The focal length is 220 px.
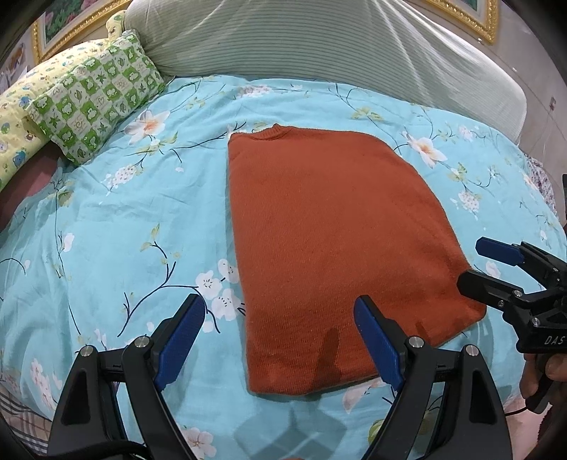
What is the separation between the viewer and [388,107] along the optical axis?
456 millimetres

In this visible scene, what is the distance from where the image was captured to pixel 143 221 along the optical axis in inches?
9.59

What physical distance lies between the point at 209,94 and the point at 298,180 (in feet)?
1.226

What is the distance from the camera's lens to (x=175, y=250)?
0.739 feet

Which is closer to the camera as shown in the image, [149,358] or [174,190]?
[149,358]

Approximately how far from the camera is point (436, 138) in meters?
0.416

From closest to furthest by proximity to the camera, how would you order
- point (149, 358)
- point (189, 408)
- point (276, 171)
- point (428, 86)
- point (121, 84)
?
point (149, 358) → point (189, 408) → point (276, 171) → point (121, 84) → point (428, 86)

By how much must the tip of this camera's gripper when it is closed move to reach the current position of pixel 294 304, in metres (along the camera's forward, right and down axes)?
(0.032, 0.011, 0.016)

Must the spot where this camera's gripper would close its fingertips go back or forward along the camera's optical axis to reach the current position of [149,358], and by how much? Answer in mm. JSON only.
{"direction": "back", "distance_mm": 66}

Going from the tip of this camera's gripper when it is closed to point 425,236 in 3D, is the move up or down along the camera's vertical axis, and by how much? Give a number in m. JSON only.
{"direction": "up", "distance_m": 0.035}

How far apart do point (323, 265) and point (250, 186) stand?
11.9 centimetres

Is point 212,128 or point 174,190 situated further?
point 212,128

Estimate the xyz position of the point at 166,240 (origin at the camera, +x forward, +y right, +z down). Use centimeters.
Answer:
(23.2, -13.2, 0.3)

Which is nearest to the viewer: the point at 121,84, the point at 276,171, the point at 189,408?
the point at 189,408

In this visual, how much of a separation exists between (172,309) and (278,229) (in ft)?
0.424

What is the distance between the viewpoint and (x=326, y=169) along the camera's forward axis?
24.7 cm

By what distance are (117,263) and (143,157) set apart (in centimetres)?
21.2

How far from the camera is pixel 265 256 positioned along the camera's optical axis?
18.5cm

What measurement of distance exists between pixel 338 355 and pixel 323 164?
0.209 metres

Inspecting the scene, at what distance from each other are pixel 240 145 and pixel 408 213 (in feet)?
0.772

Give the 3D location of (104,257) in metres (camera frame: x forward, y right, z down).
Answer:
(0.207, -0.218, 0.025)

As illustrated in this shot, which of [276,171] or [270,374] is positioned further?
[276,171]

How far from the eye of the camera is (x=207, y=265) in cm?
21.9

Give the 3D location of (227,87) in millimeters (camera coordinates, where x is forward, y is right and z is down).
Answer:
(419, -122, -352)

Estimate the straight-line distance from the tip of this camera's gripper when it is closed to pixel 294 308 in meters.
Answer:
0.038

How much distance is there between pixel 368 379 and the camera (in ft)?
0.508

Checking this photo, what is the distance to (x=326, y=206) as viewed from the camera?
20.9 cm
